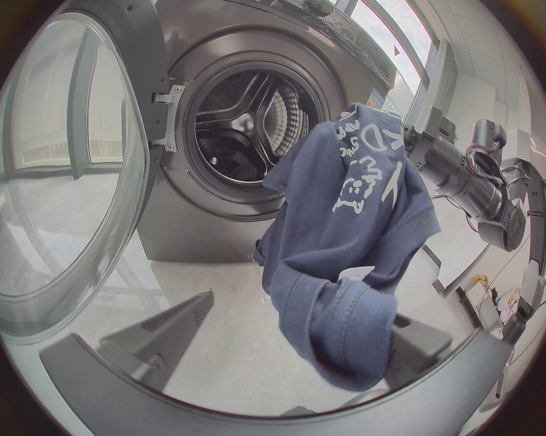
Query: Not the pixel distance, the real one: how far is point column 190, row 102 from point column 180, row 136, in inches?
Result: 2.7 inches
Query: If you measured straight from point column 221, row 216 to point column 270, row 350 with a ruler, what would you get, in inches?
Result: 16.9 inches
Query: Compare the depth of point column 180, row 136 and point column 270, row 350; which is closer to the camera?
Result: point column 180, row 136
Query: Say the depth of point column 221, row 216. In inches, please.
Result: 15.3 inches
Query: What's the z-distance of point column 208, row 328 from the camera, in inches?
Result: 13.6 inches
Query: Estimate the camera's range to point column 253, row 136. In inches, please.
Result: 21.1 inches
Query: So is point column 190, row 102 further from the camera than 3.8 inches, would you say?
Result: yes
